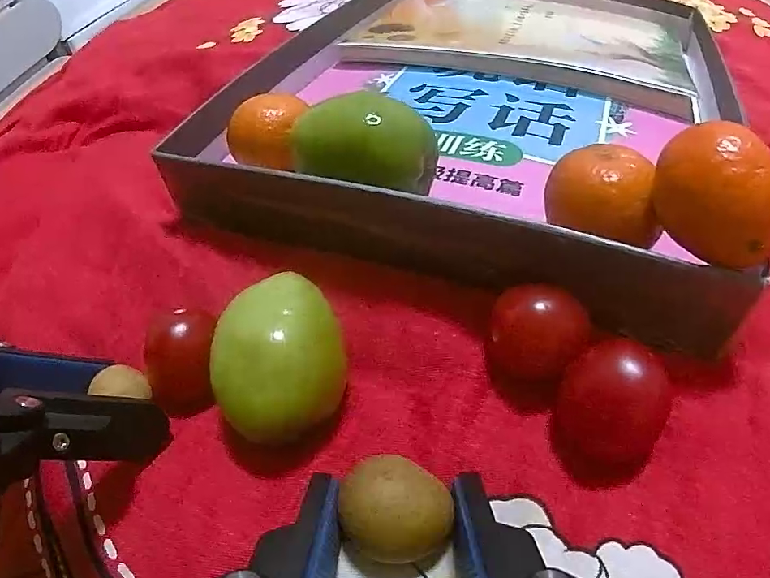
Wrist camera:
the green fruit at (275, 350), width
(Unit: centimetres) 3.9
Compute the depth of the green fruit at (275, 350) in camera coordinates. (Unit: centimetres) 12.6
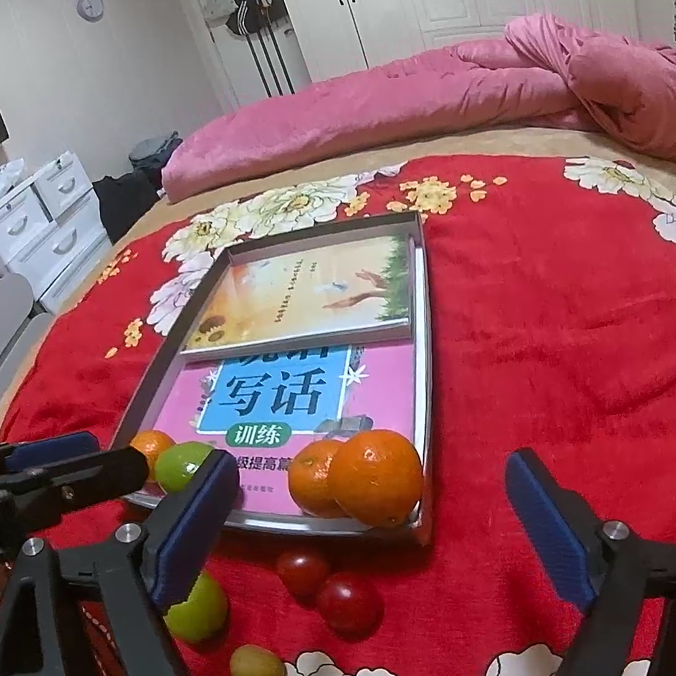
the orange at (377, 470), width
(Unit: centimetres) 4.0
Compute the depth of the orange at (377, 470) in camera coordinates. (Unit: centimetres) 14.6
